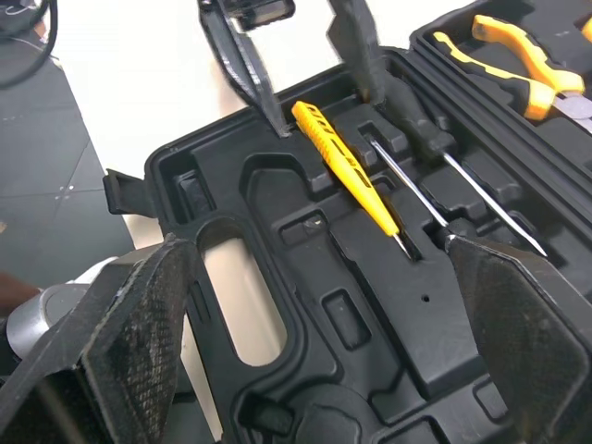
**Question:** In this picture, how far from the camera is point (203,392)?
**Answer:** ~17.1 centimetres

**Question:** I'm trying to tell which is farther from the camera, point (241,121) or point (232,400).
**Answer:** point (241,121)

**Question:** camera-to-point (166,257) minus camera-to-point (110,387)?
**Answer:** ~2.3 centimetres

